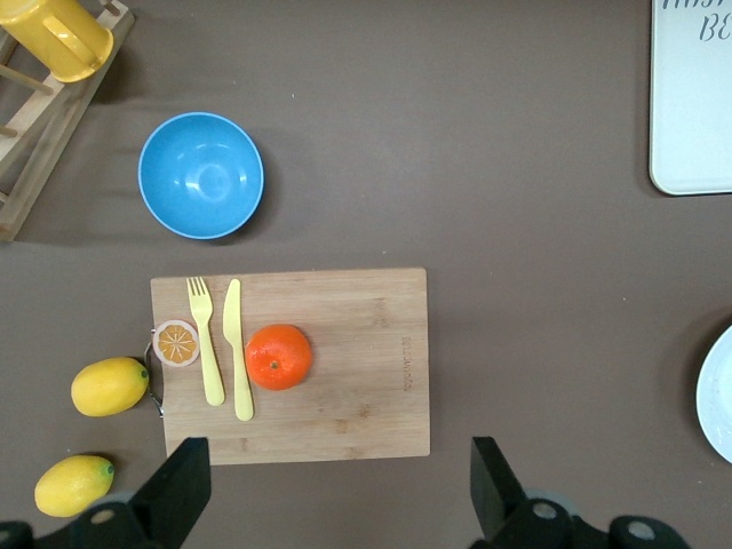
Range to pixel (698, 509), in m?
0.587 m

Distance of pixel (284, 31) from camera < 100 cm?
Yes

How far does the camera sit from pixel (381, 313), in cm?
53.8 cm

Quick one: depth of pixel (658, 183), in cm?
53.7 cm

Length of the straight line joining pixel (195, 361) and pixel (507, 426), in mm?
400 mm

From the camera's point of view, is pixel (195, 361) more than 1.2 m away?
No

